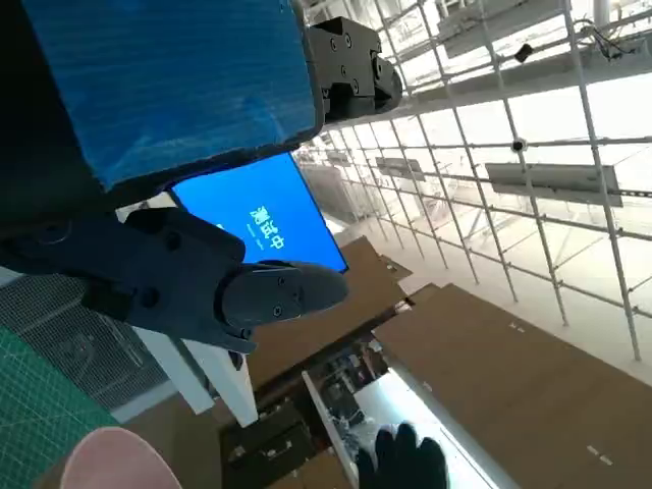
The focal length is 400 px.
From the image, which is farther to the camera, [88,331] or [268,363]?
[268,363]

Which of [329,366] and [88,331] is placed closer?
[88,331]

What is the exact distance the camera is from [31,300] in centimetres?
119.0

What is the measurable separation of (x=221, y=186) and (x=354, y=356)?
3.097m

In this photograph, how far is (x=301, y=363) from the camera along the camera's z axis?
373.6 centimetres

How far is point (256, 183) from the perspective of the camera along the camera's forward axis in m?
1.157

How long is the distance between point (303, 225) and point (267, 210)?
0.128 m

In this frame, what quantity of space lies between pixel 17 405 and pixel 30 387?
0.026 meters

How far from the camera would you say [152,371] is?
1318 mm

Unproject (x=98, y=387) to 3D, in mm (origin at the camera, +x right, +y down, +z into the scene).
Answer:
(-736, 457, 1288)

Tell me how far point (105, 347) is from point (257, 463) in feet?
6.479

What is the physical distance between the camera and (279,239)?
48.60 inches

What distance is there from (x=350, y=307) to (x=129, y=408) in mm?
2828

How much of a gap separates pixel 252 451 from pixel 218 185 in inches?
97.32

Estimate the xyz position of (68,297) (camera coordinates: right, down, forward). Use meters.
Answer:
(-0.789, 0.157, 1.221)

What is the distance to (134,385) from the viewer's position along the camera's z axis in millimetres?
1314

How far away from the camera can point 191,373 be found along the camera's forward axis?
106.6cm

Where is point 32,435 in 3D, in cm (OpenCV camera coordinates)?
(-27.5, 17.7, 37.2)

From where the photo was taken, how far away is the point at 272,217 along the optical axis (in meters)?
1.204

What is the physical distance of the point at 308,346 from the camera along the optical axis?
3.752 meters
